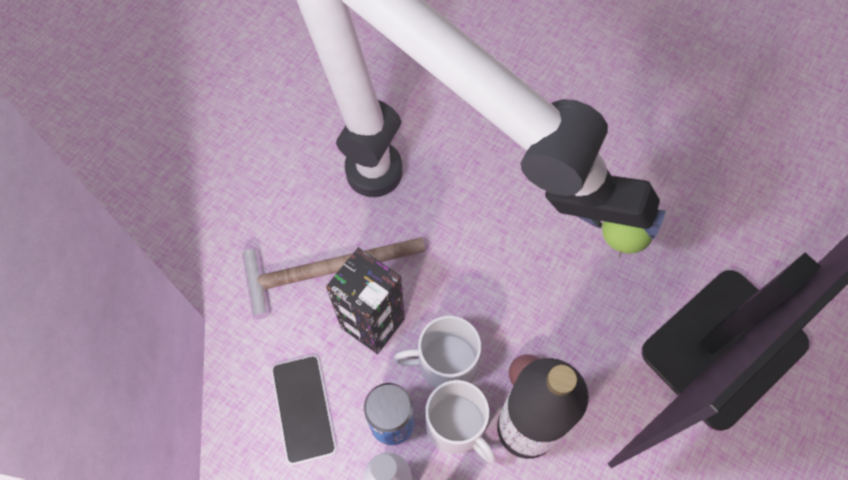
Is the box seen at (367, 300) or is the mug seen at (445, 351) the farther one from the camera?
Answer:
The mug
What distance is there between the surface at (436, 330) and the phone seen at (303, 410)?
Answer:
22.8 centimetres
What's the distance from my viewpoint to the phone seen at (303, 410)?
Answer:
108.5 centimetres
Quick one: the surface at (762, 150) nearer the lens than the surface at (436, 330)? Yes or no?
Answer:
No
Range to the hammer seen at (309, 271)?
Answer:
115.6 centimetres
